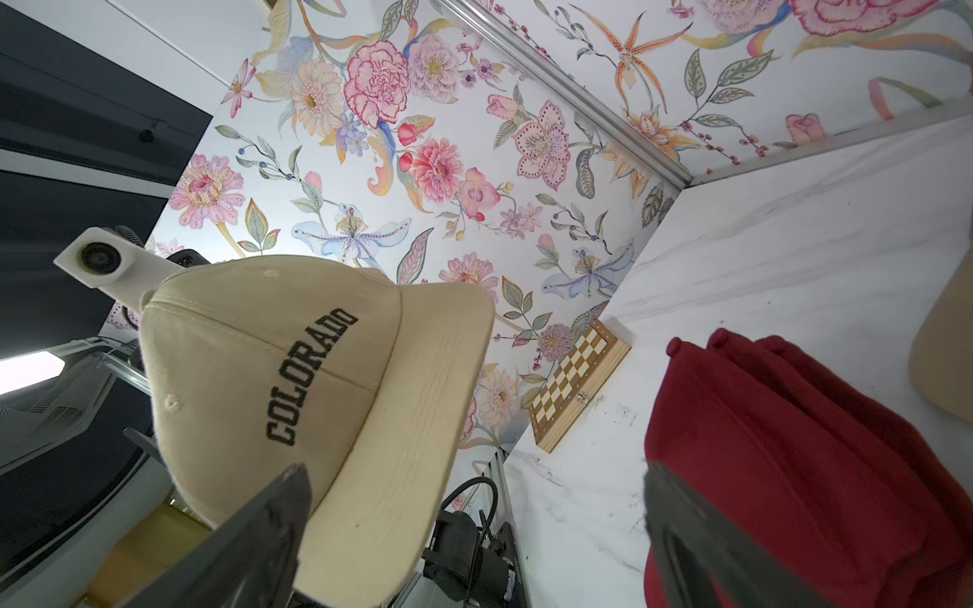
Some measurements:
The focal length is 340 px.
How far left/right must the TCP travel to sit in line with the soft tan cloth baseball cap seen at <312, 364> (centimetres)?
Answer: 9 left
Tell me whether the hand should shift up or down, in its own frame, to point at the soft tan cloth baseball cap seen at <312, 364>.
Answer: down
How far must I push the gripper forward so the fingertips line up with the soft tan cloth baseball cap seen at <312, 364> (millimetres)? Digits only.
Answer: 90
